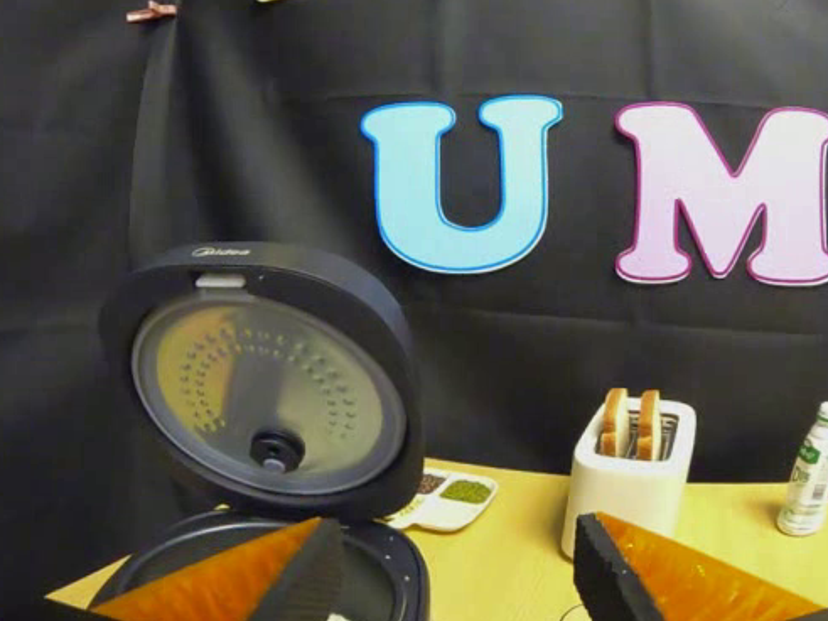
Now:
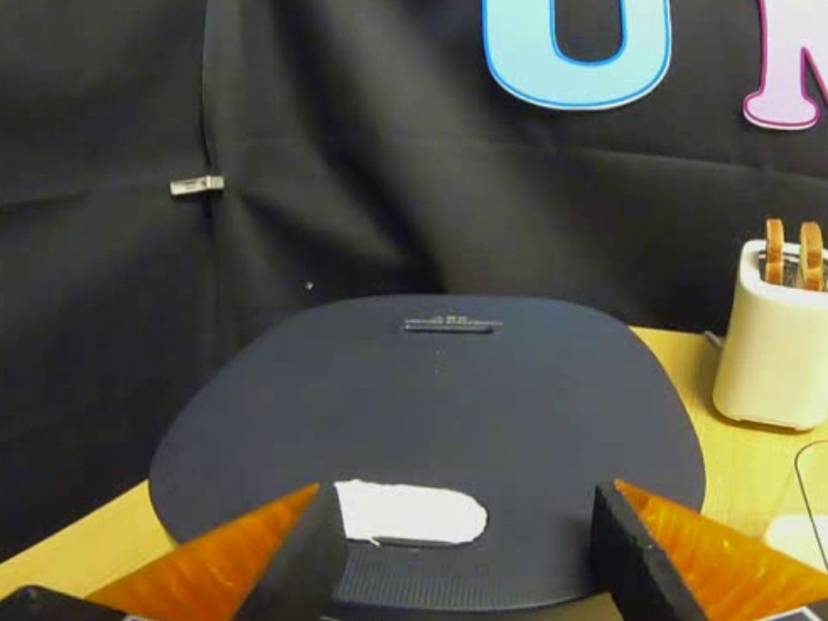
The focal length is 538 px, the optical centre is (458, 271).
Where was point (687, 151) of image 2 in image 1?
[562, 308]
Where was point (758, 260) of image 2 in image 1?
[597, 430]
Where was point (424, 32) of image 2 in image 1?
[325, 192]
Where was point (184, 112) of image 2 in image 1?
[113, 259]
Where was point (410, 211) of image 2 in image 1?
hidden
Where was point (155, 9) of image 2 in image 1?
[88, 153]
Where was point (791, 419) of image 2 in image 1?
hidden
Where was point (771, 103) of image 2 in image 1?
[643, 259]
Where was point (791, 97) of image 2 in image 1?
[663, 250]
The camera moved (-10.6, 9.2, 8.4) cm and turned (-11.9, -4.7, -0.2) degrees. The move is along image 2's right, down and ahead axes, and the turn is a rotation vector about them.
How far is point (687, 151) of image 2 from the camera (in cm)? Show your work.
In image 1: (562, 308)
Lens distortion: too large to triangulate
Depth by eye ≈ 70.2 cm
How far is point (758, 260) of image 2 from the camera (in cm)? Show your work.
In image 1: (597, 430)
Lens distortion: too large to triangulate
Depth by eye ≈ 51.8 cm
